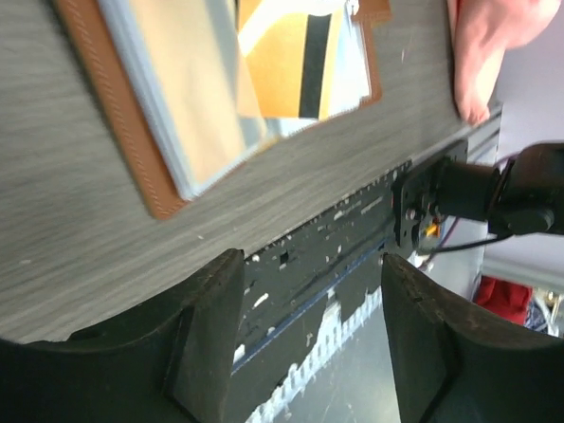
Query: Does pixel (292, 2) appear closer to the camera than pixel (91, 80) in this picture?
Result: no
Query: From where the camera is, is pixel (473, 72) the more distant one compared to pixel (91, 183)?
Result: yes
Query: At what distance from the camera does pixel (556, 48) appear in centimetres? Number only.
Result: 57.0
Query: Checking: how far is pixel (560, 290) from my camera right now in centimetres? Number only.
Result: 65.6
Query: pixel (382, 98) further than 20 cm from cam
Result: yes
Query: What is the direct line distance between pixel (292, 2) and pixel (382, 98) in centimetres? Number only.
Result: 15.3
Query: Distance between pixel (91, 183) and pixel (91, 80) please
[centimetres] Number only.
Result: 3.8
